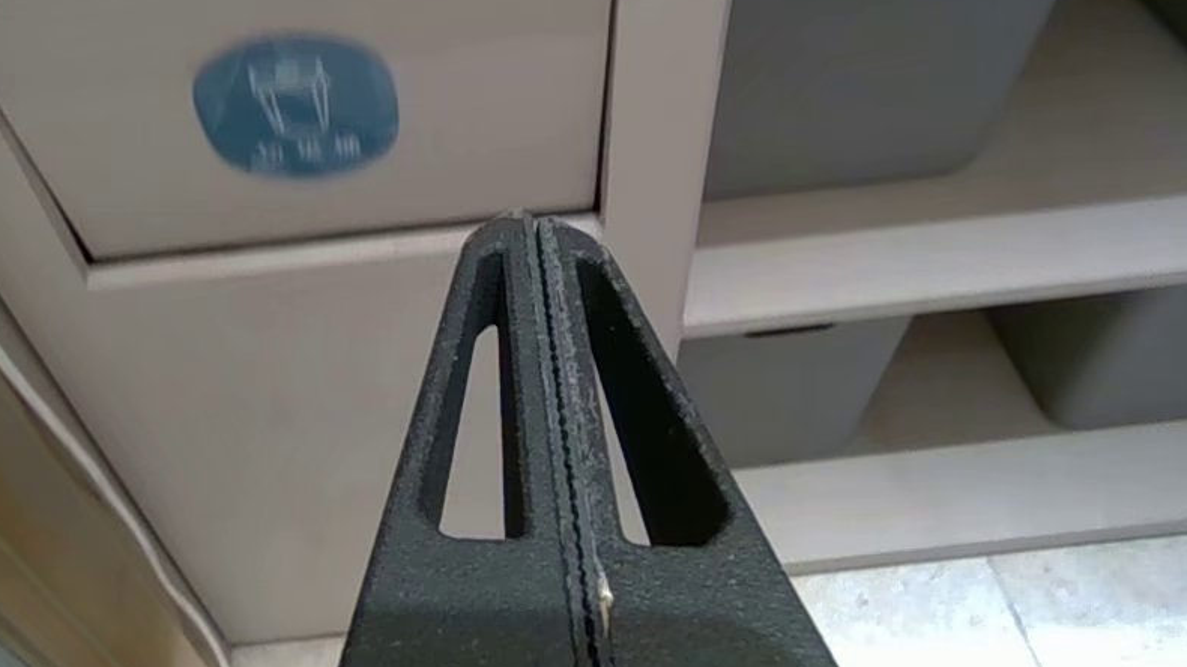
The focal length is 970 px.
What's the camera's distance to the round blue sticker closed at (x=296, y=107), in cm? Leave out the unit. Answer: 47
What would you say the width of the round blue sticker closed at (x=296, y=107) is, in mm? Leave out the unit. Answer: 98
